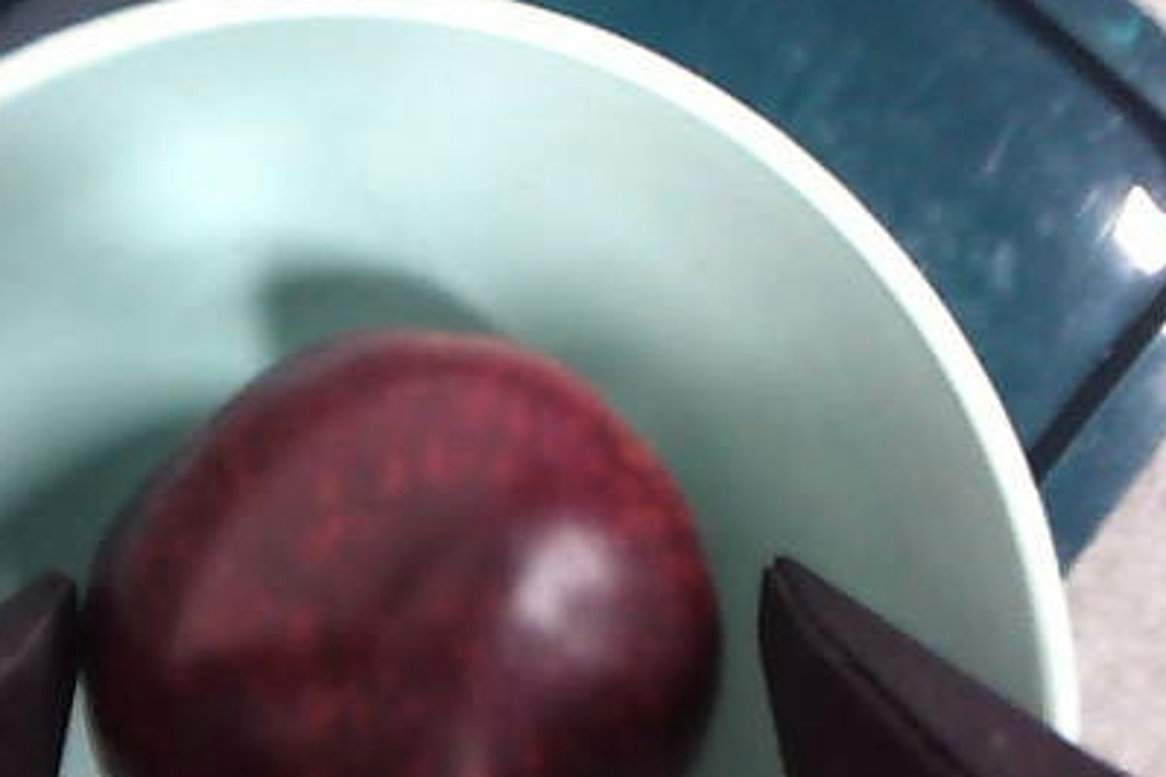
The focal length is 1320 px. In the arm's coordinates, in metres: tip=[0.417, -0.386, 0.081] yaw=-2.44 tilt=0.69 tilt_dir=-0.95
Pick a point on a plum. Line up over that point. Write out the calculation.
Plum: pixel (404, 652)
Spot straight below the gripper: (436, 604)
Error right in the picture ≈ -0.005 m
Error up in the picture ≈ -0.005 m
Picture right, in the arm's axes = (cos(yaw), sin(yaw)) = (cos(-2.44), sin(-2.44)) = (-0.764, -0.645)
Picture up, in the arm's axes = (-sin(yaw), cos(yaw)) = (0.645, -0.764)
Move = error right * picture right + error up * picture up = -0.005 * (-0.764, -0.645) + (-0.005) * (0.645, -0.764) = (0.001, 0.007) m
New position = tip + move = (0.417, -0.386) + (0.001, 0.007) = (0.418, -0.379) m
Distance to move = sqrt(0.001^2 + 0.007^2) = 0.007 m
Lined up already (within 0.02 m)? 0.007 < 0.02, so yes
